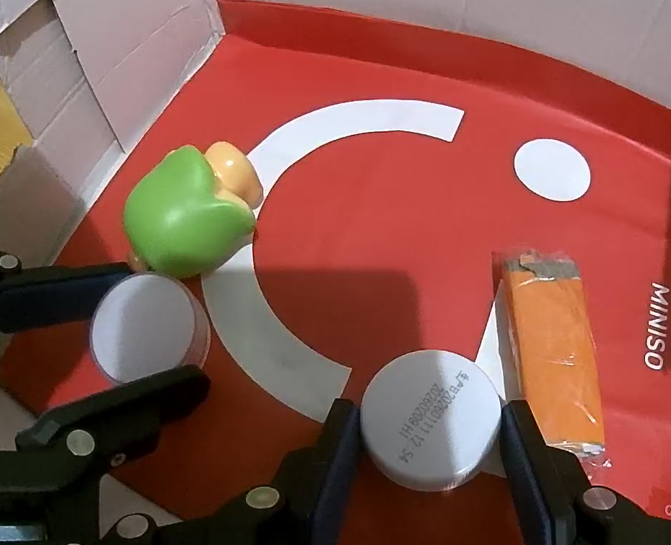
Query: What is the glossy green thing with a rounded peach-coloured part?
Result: It looks like a small toy figure.
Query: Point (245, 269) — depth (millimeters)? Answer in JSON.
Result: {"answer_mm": 161}
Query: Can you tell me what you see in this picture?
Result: Black gripper fingers reach over a red surface with white markings, where there are two white-topped round containers, a glossy green and peach item, and an orange packet.
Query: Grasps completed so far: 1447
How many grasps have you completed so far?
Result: 1447 grasps
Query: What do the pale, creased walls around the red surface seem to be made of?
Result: Cardboard
